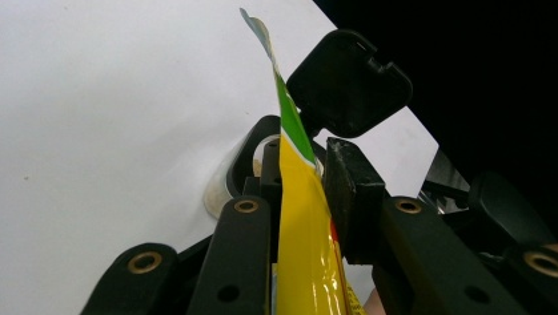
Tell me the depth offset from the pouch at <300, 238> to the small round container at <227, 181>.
The camera's distance to the small round container at <227, 181> is greater than its distance to the pouch at <300, 238> by 12.6cm.
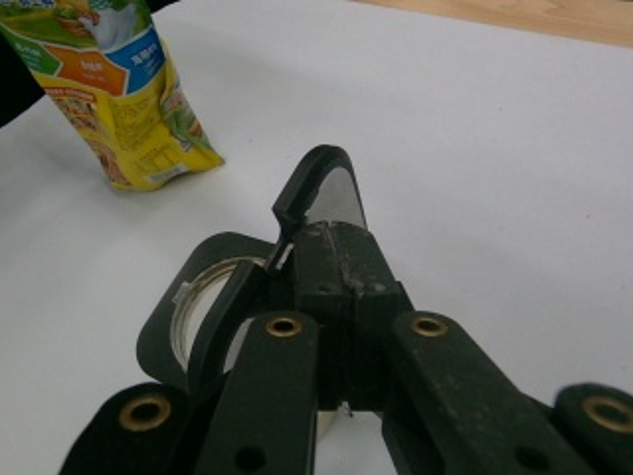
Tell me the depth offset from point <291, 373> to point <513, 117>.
The camera's distance to point <513, 117> is greater than its distance to point <291, 373> by 24.2cm.
